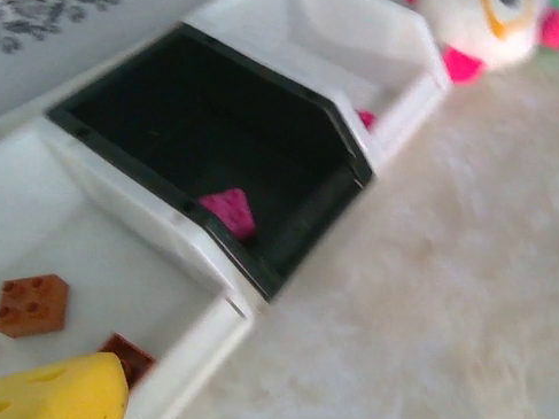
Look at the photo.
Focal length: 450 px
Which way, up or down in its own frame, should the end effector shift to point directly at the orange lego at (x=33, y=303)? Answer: Go down.
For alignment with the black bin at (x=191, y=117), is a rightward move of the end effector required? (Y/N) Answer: N
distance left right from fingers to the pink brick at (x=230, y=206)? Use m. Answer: 0.084 m to the left, approximately.
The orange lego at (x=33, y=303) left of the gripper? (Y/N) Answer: Y
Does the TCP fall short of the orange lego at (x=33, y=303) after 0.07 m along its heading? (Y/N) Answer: Y
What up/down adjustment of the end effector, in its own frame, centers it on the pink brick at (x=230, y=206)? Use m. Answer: It's 0.061 m down in the gripper's frame.
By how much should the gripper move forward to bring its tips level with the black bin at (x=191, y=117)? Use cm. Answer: 31.0 cm in the pointing direction.
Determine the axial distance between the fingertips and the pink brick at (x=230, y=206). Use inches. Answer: About 8.6 in, forward only.
